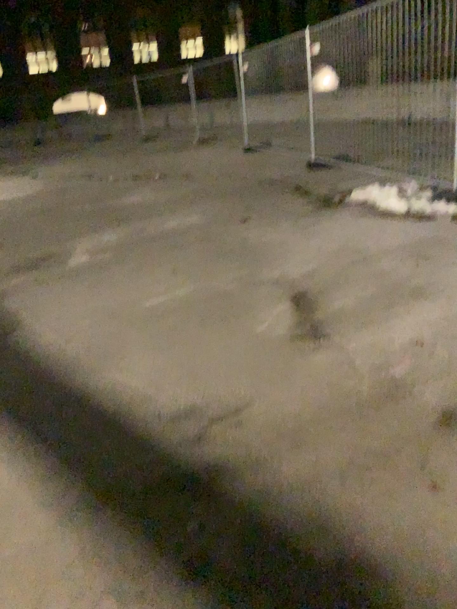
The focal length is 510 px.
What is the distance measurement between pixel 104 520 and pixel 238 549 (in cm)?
50

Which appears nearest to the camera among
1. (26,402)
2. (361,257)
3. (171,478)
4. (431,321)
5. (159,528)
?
(159,528)

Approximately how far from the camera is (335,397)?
233cm

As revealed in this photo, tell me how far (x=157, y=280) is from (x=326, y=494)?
2442 millimetres

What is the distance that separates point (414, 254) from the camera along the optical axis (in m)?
3.80

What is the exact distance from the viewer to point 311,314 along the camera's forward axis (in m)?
3.07

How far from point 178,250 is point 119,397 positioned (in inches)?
92.7

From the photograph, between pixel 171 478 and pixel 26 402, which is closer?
pixel 171 478

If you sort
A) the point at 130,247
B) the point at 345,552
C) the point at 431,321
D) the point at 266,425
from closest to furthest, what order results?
the point at 345,552, the point at 266,425, the point at 431,321, the point at 130,247

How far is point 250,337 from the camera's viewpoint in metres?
2.90

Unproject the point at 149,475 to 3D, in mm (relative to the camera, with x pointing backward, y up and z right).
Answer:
(-1986, -699, -304)

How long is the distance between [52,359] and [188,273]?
4.58 feet

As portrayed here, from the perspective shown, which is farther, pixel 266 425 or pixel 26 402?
pixel 26 402

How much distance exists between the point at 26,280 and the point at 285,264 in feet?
7.36

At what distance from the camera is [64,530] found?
5.84 feet

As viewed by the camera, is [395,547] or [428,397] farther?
[428,397]

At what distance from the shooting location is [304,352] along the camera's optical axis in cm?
270

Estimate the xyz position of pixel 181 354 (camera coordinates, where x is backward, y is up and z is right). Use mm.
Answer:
(-2799, -314, -258)

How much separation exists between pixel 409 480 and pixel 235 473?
0.64 meters

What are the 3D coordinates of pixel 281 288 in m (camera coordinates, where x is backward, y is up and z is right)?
(-3.49, 0.07, 0.37)

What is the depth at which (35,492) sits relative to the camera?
196 centimetres

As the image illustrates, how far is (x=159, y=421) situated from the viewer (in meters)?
2.29

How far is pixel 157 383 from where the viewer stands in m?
2.56
